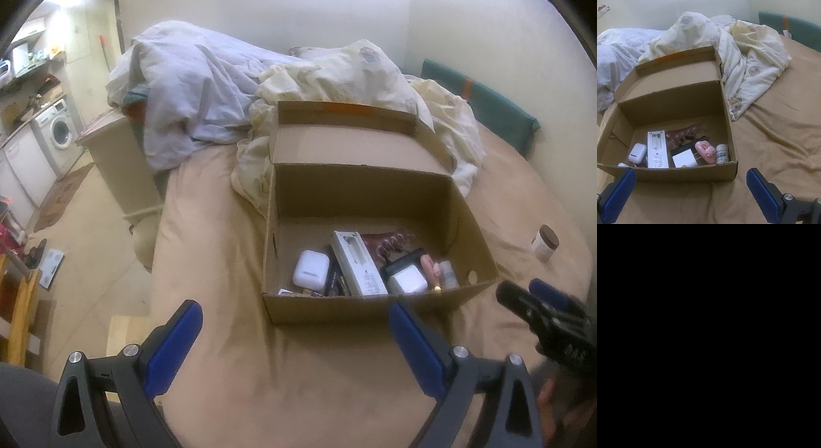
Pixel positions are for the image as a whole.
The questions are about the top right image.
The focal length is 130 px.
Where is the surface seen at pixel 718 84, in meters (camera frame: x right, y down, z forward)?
(0.020, -0.058, 0.277)

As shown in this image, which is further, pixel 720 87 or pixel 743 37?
pixel 743 37

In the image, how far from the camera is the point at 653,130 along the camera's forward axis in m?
0.339

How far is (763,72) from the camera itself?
0.388 m

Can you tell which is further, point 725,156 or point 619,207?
point 725,156

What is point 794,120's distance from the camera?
273mm

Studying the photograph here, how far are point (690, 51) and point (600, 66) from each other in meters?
0.410

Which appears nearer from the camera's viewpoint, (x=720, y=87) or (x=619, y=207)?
(x=619, y=207)

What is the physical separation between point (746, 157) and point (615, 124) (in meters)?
0.319

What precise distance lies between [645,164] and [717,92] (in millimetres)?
230

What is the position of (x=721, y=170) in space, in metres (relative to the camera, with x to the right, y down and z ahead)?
(0.019, 0.080, 0.171)

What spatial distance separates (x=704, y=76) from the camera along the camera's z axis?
11.77 inches

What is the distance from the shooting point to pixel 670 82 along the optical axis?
0.310 metres

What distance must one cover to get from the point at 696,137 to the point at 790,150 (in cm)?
21.4

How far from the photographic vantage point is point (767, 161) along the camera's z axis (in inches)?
9.06

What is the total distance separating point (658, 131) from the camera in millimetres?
309

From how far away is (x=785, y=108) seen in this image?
313mm
